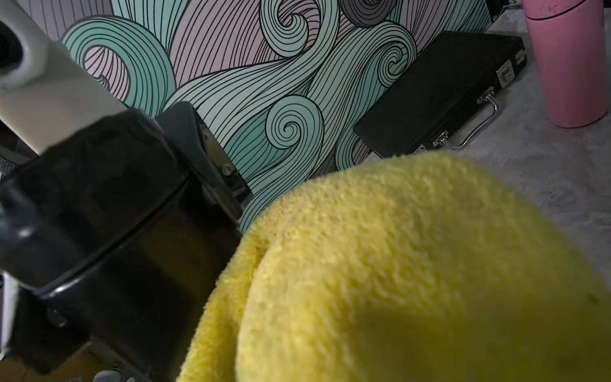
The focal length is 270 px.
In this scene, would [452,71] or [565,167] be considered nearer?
[565,167]

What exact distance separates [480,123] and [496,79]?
0.077 meters

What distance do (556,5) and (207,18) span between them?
52.6 cm

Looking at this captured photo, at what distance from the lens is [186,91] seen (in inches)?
22.09

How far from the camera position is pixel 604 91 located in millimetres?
392

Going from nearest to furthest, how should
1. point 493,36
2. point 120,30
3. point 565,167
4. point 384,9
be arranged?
point 565,167 → point 120,30 → point 493,36 → point 384,9

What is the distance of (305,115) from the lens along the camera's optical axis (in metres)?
0.675

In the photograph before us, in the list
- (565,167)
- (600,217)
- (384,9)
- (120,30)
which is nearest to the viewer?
(600,217)

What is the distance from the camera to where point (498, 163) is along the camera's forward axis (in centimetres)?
47.8

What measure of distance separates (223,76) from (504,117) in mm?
556

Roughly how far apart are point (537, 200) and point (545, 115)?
15.2 cm

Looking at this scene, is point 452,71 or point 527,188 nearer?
point 527,188

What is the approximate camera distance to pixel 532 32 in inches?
13.70

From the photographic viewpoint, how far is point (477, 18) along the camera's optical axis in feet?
2.323

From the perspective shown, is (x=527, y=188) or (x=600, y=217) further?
(x=527, y=188)

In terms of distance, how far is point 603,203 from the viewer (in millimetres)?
365

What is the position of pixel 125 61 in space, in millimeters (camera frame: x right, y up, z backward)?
(-345, 230, -501)

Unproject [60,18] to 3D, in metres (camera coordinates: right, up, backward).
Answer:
(-0.416, 0.270, -0.440)

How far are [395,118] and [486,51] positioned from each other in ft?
0.636

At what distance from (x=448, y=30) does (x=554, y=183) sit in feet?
1.523

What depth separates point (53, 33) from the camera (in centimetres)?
44.4

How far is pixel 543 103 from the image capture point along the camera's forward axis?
481 millimetres

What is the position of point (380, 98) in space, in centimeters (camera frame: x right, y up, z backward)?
(18.9, 21.6, -69.1)
